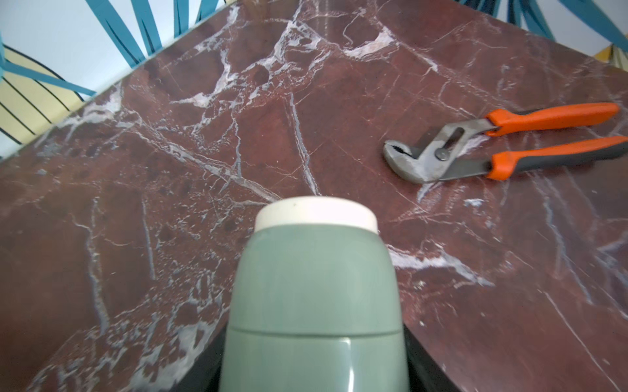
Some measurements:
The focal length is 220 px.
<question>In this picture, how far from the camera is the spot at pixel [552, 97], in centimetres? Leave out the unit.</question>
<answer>21.7</answer>
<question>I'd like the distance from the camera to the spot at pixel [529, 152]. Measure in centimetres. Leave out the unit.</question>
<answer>17.5</answer>
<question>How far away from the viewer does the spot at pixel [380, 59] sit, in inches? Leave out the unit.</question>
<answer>9.6</answer>
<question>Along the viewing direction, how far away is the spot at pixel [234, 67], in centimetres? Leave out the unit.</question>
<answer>24.8</answer>
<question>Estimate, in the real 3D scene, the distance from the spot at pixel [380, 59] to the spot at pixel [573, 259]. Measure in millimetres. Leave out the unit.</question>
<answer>235</answer>
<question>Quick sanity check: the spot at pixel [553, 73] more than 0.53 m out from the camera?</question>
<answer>no</answer>
